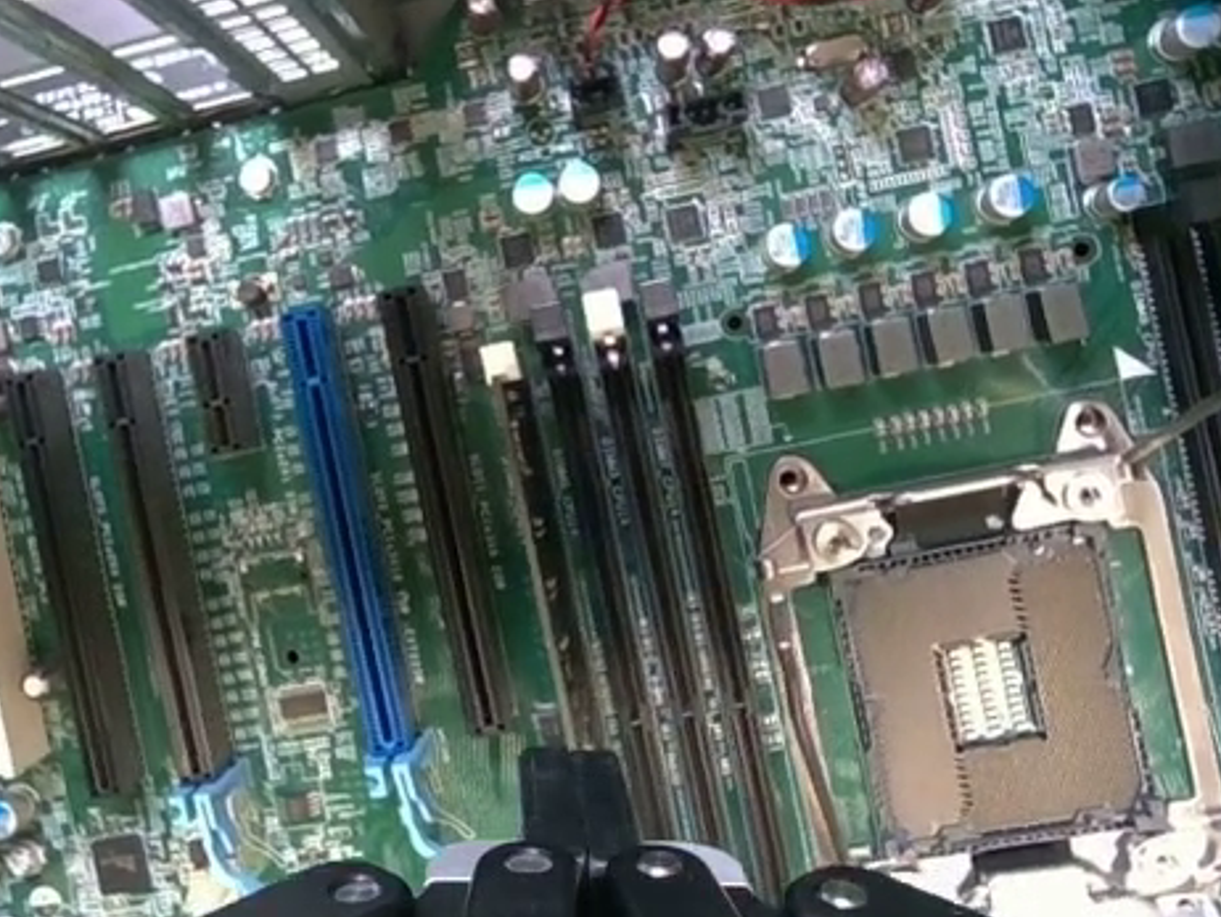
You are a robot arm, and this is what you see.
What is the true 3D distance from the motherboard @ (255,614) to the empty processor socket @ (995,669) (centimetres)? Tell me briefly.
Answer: approx 14.9 centimetres
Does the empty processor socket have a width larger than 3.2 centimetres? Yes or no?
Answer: Yes.
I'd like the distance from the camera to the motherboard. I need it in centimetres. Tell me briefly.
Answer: Looks like 21.9 centimetres.
